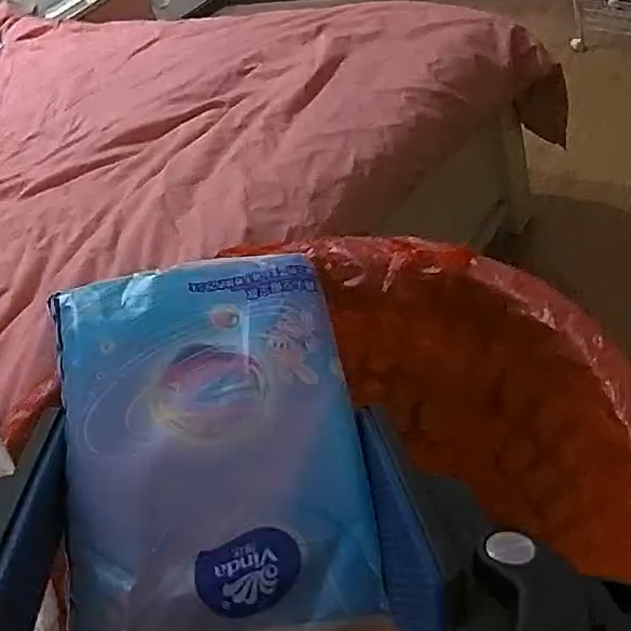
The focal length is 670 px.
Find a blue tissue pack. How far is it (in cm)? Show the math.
Location: (220, 463)
Opposite edges: (68, 480), (358, 440)
Apparent span = √((358 - 68)² + (480 - 440)²) = 293 px
Physical span ≈ 4.7 cm
Distance = focal length × physical span / apparent span = 670 × 4.7 / 293 = 10.7 cm
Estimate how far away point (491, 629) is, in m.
0.063
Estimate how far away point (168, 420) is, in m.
0.106
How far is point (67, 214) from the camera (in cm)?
99.2
